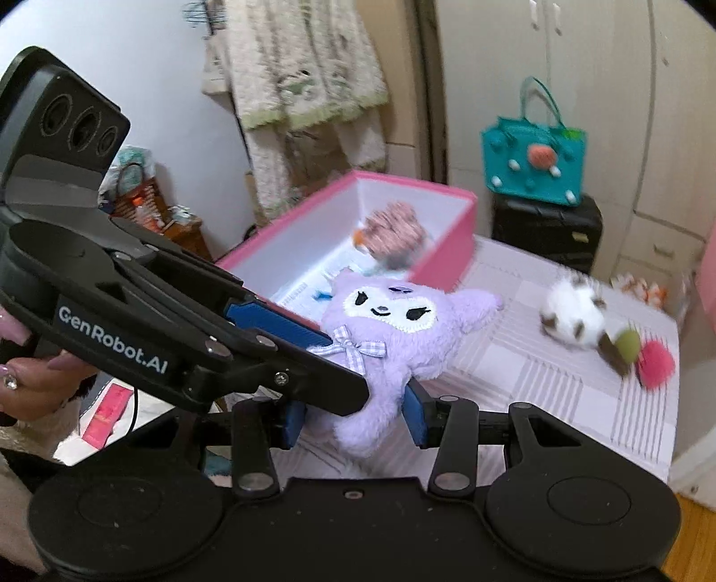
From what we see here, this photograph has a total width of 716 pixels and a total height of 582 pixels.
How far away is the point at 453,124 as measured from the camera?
945 mm

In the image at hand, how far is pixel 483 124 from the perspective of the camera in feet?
2.92

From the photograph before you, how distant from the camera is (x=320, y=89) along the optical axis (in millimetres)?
866

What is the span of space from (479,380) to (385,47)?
118.6 centimetres

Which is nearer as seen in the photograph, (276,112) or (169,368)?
(169,368)

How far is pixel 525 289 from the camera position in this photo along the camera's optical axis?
40.7cm

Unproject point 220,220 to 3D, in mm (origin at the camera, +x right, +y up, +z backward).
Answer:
(-647, 438, -1499)

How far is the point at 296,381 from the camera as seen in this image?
100 mm

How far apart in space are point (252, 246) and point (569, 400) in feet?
1.30

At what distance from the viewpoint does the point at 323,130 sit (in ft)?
4.18

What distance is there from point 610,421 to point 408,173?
4.074 ft

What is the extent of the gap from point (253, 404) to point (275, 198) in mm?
1042

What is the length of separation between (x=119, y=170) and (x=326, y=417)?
4.177 ft

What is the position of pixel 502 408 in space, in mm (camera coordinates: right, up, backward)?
(147, -97, -295)

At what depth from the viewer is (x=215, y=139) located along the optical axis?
4.245ft

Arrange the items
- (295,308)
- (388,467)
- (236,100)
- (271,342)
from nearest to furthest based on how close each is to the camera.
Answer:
(271,342) → (388,467) → (295,308) → (236,100)

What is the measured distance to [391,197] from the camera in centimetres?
47.8

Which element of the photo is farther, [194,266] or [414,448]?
[414,448]

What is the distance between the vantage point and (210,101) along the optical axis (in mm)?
1178

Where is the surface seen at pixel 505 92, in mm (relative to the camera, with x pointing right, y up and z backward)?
(464, 661, -778)

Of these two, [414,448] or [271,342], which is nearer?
[271,342]

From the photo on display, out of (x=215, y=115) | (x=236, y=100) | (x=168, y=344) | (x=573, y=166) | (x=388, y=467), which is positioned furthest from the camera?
(x=215, y=115)

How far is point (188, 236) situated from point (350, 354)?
3.615 ft
